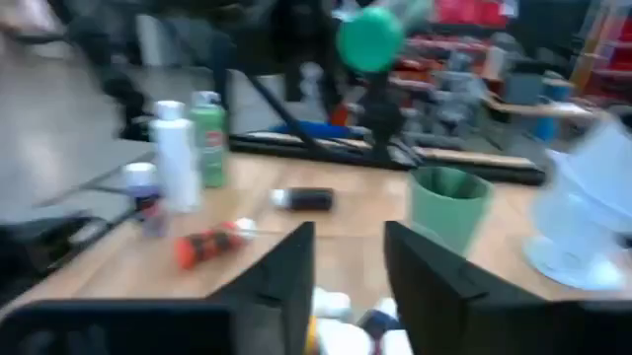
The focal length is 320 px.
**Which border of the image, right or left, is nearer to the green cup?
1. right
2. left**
1.

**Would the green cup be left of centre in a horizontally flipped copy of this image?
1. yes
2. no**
1.

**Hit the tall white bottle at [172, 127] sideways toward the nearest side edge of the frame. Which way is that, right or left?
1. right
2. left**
2.

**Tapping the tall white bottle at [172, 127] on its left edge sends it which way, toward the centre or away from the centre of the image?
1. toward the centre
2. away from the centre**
1.

